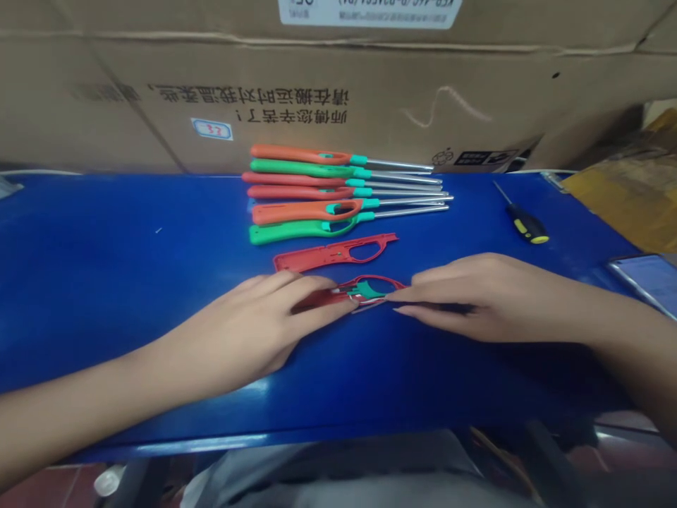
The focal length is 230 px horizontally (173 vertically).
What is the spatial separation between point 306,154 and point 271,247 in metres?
0.16

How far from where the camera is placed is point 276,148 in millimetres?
277

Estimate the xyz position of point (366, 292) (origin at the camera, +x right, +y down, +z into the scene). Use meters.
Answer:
(0.028, 0.051, 0.228)

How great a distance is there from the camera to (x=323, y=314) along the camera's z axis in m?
0.18

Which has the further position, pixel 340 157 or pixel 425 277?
pixel 340 157

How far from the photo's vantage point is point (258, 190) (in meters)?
0.27

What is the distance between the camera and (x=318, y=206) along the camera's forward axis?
0.27 m

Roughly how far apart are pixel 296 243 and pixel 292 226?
0.03 meters

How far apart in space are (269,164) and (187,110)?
116mm

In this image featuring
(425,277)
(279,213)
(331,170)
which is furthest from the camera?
(331,170)

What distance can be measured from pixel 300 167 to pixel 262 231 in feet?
0.39

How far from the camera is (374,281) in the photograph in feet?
0.80

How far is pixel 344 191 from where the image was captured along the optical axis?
28.8cm

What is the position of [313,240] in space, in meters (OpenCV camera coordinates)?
(-0.031, -0.021, 0.273)

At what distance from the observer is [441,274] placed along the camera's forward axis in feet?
0.58

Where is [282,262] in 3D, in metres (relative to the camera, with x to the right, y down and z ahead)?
(-0.062, 0.012, 0.249)

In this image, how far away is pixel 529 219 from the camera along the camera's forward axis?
303mm

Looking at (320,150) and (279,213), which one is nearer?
(279,213)

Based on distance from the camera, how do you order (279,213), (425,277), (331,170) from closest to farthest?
(425,277)
(279,213)
(331,170)

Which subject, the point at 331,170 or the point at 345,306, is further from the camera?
the point at 331,170

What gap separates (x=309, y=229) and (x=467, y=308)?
0.609ft

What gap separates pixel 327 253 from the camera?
0.26m

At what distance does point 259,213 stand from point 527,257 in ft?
1.09
